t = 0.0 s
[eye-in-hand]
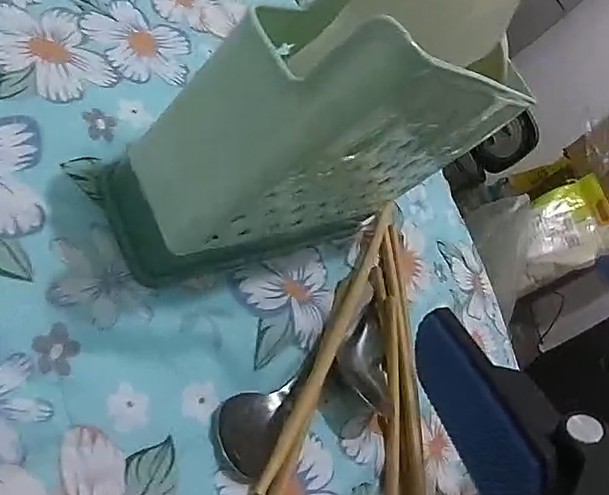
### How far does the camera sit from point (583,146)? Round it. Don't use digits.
one hundred seventy-five centimetres

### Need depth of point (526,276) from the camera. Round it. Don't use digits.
one hundred sixty-five centimetres

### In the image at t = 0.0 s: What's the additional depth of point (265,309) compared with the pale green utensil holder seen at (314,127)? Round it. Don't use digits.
nine centimetres

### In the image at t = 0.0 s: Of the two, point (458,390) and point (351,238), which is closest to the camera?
point (458,390)

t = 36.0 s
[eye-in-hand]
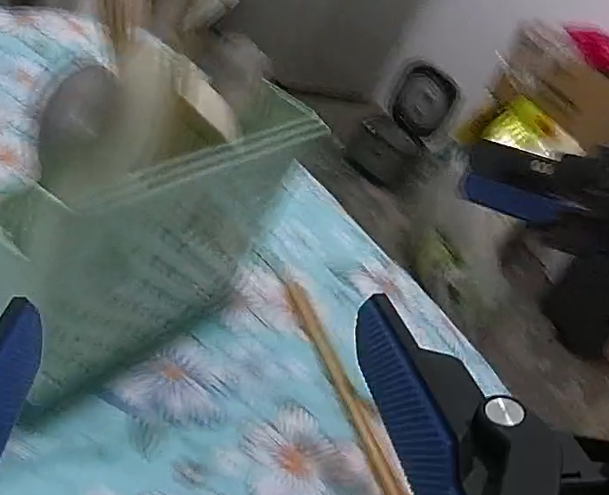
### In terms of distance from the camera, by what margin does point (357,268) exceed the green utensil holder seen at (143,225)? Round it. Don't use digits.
twenty-seven centimetres

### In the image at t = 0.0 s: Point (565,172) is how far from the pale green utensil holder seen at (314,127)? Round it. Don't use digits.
one hundred eighty-five centimetres

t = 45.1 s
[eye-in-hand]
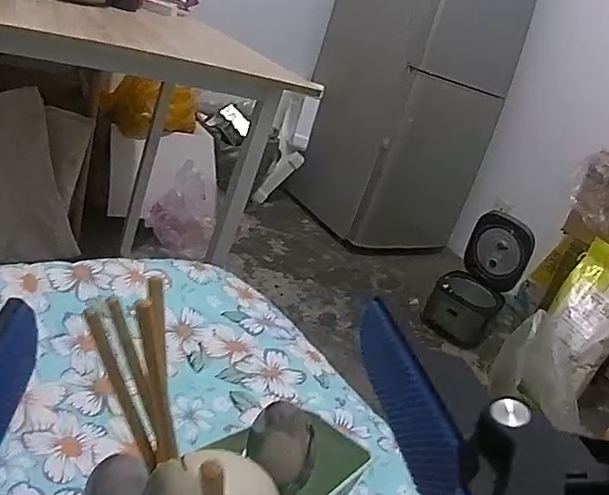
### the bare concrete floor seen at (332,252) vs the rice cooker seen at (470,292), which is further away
the bare concrete floor

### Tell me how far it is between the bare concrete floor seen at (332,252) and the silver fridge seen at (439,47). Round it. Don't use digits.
eighty-seven centimetres

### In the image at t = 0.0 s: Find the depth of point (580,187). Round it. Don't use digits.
one hundred sixty-five centimetres

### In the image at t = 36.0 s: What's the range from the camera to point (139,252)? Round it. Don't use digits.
twenty-two centimetres

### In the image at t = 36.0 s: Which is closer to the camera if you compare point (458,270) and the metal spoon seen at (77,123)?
the metal spoon seen at (77,123)

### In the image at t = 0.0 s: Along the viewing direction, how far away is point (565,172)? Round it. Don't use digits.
one hundred seventy-five centimetres

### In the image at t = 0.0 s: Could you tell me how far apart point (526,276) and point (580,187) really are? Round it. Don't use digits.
thirty-five centimetres

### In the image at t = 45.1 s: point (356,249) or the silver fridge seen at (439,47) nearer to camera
the silver fridge seen at (439,47)

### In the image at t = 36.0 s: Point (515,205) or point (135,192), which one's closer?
point (135,192)

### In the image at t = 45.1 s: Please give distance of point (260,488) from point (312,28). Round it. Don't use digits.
two hundred thirty-four centimetres

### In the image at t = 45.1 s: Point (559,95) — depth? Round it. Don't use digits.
two hundred ten centimetres

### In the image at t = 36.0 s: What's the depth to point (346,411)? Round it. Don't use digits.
thirty-four centimetres

